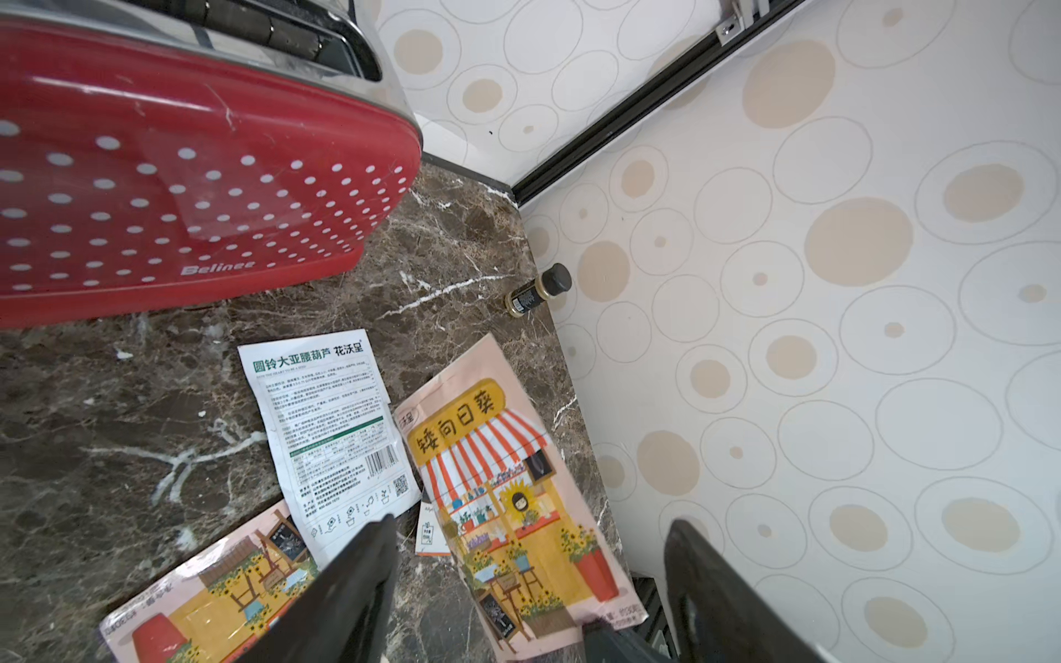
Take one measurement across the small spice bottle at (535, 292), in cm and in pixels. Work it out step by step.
Actual span ≈ 11.0 cm
Edge pixels: (507, 310), (568, 272)
Apparent span = √((568 − 507)² + (310 − 272)²) = 72 px
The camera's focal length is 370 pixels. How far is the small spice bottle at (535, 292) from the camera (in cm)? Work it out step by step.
Depth = focal length × actual span ÷ apparent span = 370 × 11.0 ÷ 72 = 56.5 cm
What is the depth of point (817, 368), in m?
0.511
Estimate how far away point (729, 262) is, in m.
0.565
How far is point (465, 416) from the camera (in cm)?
24.4
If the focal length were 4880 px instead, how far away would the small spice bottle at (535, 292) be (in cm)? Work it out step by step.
Depth = focal length × actual span ÷ apparent span = 4880 × 11.0 ÷ 72 = 745.6 cm
